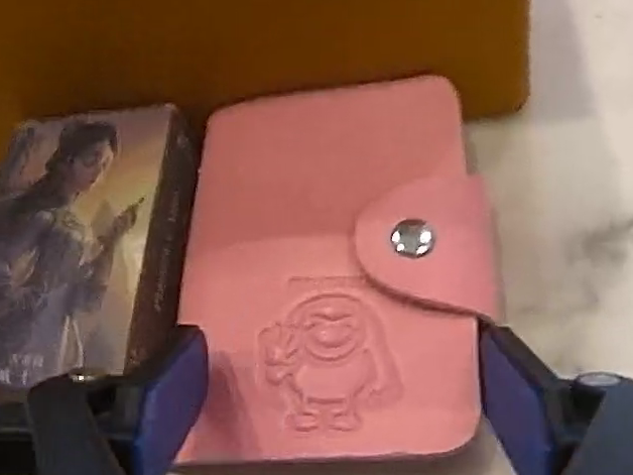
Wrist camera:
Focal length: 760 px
Edge to edge, how wide is the pink wallet?
=> 3.0 inches
distance camera the picture card box
=> 7.5 inches
So how far is the pink wallet at (339,278) from the picture card box at (66,240)?
=> 3.0 inches
